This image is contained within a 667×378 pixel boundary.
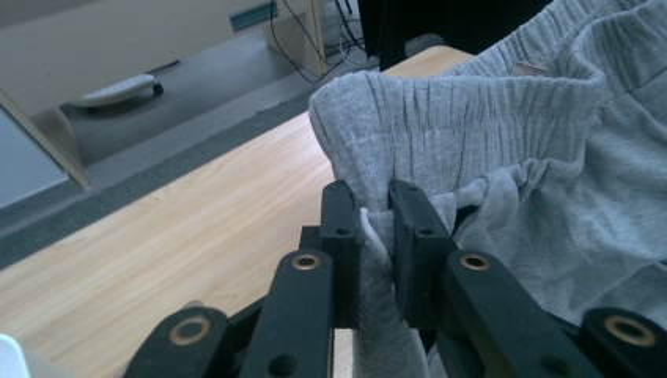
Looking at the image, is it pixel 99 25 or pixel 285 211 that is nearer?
pixel 285 211

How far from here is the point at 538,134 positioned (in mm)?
163

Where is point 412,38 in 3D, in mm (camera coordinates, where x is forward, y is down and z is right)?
(1499, -662, 346)

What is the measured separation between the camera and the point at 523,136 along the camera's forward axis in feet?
0.532

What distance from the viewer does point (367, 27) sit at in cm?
144.9

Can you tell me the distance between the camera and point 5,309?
0.314 metres

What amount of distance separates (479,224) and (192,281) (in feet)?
0.880

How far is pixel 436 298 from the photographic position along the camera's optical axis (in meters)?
0.078

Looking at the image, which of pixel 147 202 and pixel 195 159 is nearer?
pixel 147 202

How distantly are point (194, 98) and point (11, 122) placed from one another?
74.1 centimetres

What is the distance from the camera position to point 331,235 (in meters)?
0.079

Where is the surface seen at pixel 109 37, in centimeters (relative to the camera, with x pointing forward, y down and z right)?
(114.6, -51.4, -76.3)

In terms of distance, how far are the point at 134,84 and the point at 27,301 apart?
5.371 feet

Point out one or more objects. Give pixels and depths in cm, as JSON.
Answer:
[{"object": "shorts", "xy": [505, 150], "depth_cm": 15.9}]

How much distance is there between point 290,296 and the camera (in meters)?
0.060

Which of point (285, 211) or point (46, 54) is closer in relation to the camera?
point (285, 211)

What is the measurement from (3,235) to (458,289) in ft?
5.479

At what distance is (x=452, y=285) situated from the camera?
66 mm
